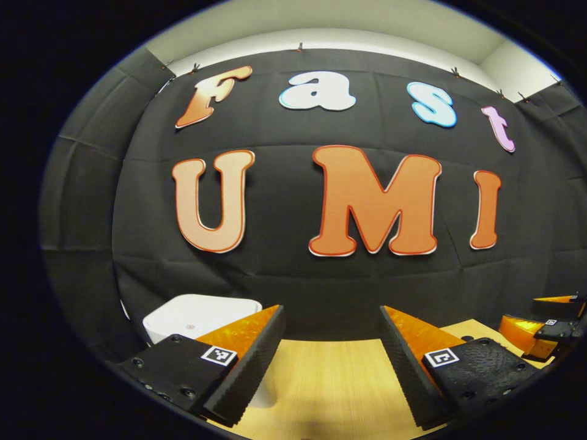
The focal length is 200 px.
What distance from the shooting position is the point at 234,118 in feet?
1.63

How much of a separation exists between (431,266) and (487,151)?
0.48m

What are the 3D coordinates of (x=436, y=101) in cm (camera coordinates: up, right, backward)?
(42.7, 41.0, -37.2)

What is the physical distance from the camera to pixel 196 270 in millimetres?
513

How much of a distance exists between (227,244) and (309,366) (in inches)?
15.66

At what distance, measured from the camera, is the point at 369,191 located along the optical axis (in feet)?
1.38

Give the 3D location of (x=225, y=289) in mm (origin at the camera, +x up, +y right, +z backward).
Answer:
(-223, -204, -508)

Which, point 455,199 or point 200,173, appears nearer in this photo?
point 455,199

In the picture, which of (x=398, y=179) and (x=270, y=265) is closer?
(x=398, y=179)

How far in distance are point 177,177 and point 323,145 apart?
447mm

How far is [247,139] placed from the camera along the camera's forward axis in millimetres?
483

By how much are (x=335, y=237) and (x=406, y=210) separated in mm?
186

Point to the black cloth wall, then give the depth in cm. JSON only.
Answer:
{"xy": [330, 287], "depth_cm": 47.1}

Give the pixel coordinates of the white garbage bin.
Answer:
(195, 318)

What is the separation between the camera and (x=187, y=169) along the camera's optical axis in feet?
1.68

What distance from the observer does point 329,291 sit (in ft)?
1.54

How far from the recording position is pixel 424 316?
41.7 centimetres

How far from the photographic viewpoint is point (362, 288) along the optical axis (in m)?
0.45
